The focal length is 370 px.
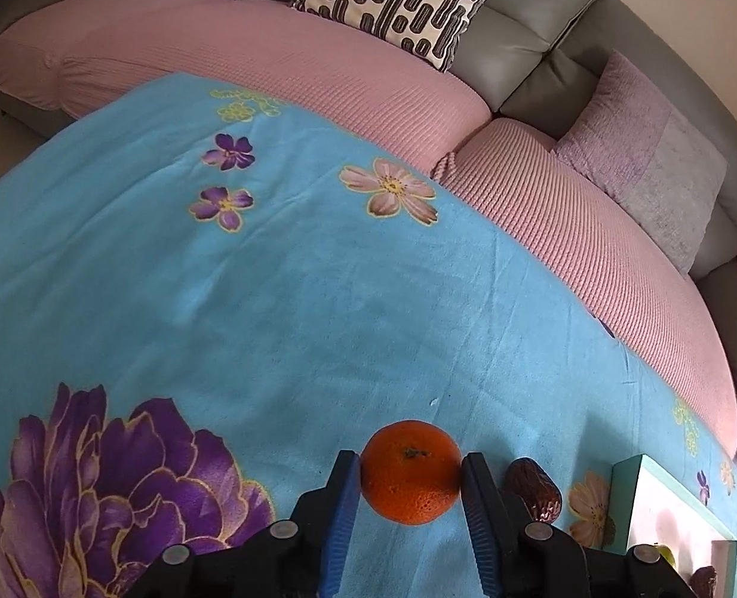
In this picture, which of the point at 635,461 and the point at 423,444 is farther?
the point at 635,461

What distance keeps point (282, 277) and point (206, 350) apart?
0.211ft

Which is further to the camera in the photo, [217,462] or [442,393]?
[442,393]

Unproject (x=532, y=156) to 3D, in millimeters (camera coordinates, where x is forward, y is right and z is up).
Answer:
(539, 262, 250)

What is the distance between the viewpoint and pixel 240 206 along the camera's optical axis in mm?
233

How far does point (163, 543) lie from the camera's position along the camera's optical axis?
0.366ft

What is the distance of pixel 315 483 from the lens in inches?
6.08

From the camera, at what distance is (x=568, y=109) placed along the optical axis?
2.209ft

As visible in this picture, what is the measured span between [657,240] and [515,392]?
618 mm

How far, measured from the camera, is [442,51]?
0.608m

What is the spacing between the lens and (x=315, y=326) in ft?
0.671

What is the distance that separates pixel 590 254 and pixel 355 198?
1.030 feet

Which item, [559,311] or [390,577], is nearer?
[390,577]

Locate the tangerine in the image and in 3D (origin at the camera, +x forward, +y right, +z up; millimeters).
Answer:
[411,472], at (108, 13, -56)

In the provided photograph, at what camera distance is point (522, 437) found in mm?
212

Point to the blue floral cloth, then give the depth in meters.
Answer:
[281, 314], 0.200 meters

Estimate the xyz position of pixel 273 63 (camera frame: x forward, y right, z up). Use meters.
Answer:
(0.407, -0.132, 0.320)

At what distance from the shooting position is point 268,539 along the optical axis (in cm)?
6.6

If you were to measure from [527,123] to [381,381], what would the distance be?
804 mm
